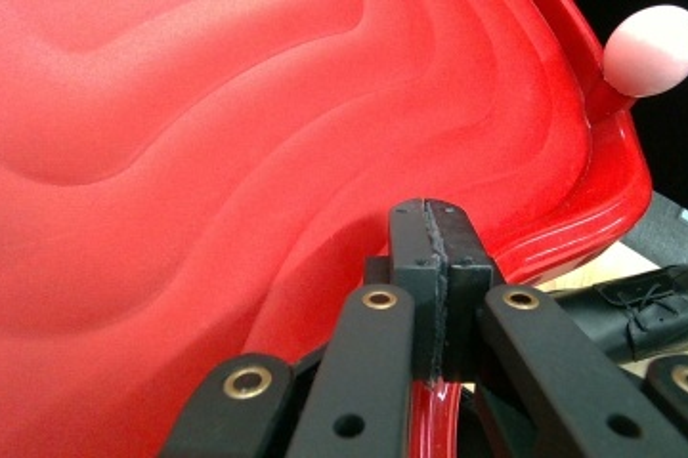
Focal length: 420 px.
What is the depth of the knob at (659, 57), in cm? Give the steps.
Physical size ≈ 2.9 cm
Edge pixels: (623, 22), (682, 80)
Size in pixels = √((682 - 623)² + (80 - 22)²) = 83 px
Depth = focal length × physical size / size in pixels = 420 × 2.9 / 83 = 14.7 cm
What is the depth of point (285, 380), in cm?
5.8
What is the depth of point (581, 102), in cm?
17.0
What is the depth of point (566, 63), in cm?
17.3
